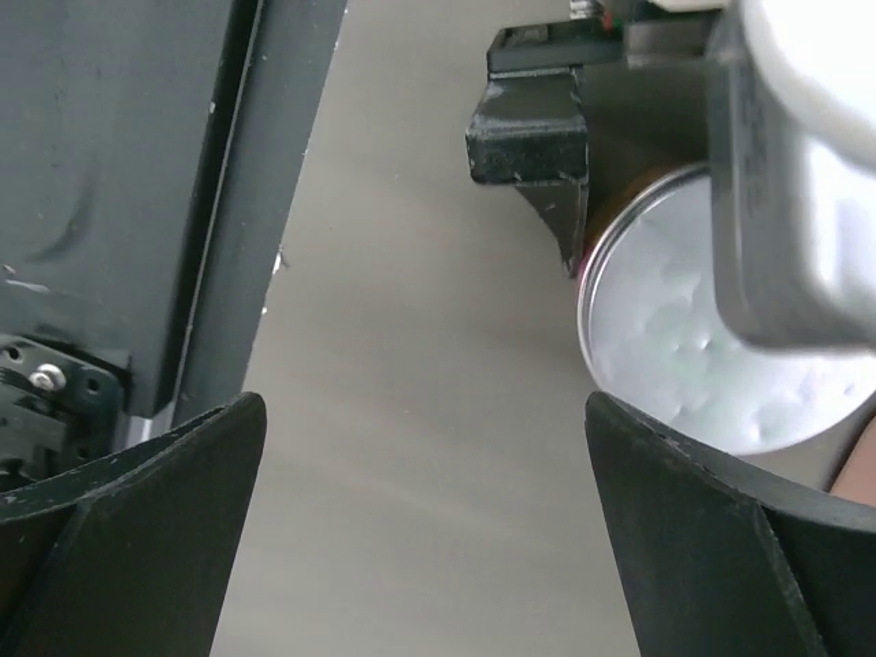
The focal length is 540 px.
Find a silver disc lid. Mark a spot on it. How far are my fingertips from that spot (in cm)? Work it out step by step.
Where the fingertips would meet: at (424, 406), depth ≈ 14.9 cm
Silver disc lid: at (659, 348), depth ≈ 14.9 cm
Ahead = object depth − fingertip depth = 14.9 − 14.9 = 0.0 cm
Right of the fingertips ≈ 6.5 cm
Down from the fingertips ≈ -1.6 cm
Total distance = √(ahead² + right² + down²) = √(0.0² + 6.5² + (-1.6)²) = 6.7 cm
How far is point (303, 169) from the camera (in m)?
0.215
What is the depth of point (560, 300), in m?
0.216
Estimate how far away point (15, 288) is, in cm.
24.8
